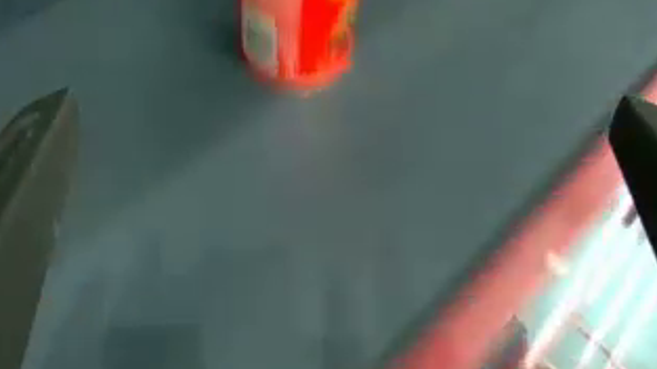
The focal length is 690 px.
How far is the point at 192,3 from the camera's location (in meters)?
0.41

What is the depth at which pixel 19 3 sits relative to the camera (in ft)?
1.28

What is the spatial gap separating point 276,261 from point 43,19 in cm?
21.4

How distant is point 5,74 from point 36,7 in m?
0.06

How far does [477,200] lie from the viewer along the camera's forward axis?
340 millimetres

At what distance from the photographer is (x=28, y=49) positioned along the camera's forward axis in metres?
0.38

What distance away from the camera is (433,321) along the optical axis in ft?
1.00

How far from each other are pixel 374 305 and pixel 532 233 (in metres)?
0.09

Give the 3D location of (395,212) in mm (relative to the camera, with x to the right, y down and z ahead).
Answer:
(32, 14, 333)

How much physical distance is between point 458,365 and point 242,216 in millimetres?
118

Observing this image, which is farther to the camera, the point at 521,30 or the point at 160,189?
the point at 521,30

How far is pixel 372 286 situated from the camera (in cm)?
31.0

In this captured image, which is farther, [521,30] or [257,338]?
[521,30]

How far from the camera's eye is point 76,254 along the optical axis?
0.31m

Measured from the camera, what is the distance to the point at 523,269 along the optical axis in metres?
0.34

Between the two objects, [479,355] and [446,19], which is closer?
[479,355]

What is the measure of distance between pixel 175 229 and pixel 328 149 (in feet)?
0.29

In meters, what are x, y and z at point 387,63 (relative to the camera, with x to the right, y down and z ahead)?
(0.033, -0.068, 0.392)

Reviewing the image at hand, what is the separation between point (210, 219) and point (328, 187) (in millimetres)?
59

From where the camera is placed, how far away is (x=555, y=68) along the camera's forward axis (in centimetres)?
39.9

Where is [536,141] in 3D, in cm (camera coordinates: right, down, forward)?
(10.9, -2.2, 36.4)
